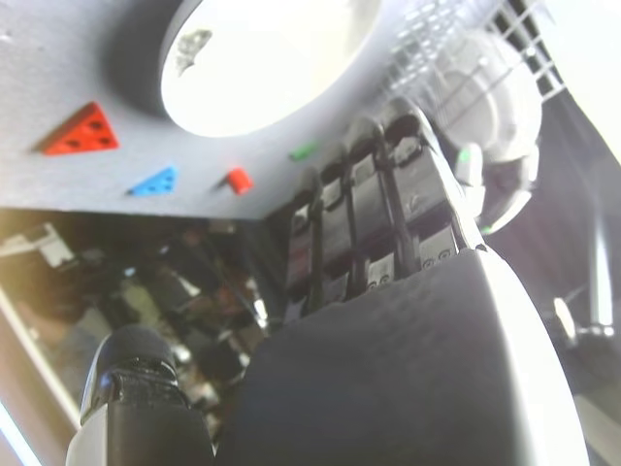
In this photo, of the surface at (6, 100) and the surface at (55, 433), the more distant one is the surface at (55, 433).
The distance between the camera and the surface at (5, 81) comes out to 16.3 centimetres.
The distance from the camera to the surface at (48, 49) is 16.2 centimetres.
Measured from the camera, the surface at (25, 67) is 16.3 centimetres away.
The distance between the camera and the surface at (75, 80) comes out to 18.9 centimetres.
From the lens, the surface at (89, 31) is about 16.8 centimetres away.
